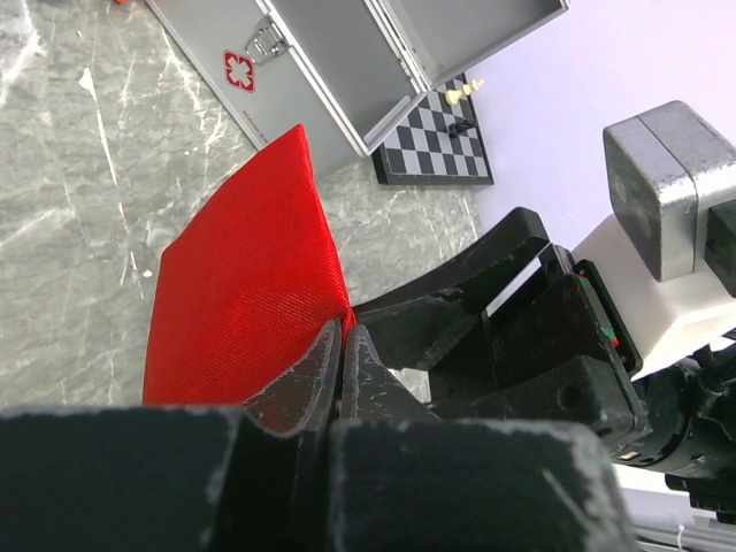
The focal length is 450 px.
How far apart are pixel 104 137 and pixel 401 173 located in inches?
14.47

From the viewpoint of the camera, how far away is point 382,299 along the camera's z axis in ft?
0.653

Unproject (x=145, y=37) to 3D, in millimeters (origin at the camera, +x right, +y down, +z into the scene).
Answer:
(-201, -220, 405)

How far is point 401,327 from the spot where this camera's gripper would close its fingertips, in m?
0.055

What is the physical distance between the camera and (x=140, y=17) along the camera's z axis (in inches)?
15.92

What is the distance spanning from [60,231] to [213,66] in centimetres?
20.8

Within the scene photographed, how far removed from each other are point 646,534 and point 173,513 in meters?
0.917

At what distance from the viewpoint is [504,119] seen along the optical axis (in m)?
0.796

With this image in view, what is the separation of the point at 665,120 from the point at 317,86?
312 mm

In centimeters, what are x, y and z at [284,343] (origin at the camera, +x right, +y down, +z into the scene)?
(-3.0, 2.4, 16.6)

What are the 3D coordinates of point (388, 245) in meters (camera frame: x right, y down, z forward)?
(0.029, -0.044, 0.600)

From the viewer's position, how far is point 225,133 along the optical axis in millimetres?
448

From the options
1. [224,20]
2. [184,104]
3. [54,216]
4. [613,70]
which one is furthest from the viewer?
[613,70]

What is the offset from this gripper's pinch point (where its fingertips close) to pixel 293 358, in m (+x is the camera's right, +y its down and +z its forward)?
(-0.020, 0.011, 0.012)

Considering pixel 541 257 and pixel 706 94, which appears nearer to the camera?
pixel 541 257

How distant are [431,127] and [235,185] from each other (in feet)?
1.728

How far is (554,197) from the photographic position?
2.497 ft

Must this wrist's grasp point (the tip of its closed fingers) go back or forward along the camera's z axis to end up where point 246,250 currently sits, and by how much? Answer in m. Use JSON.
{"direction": "forward", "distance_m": 0.049}

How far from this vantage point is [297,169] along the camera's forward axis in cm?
22.2

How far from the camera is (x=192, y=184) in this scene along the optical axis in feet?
1.352

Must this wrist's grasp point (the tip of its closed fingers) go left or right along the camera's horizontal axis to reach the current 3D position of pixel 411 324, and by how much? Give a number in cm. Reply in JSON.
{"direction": "right", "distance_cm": 2.6}

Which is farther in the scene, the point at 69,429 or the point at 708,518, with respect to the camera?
the point at 708,518

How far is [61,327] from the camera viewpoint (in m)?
0.318

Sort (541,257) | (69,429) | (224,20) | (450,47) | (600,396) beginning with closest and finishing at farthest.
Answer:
(69,429), (600,396), (541,257), (224,20), (450,47)

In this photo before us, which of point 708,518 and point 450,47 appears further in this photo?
point 708,518

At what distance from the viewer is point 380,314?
0.636ft

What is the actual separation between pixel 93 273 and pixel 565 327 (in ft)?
1.088
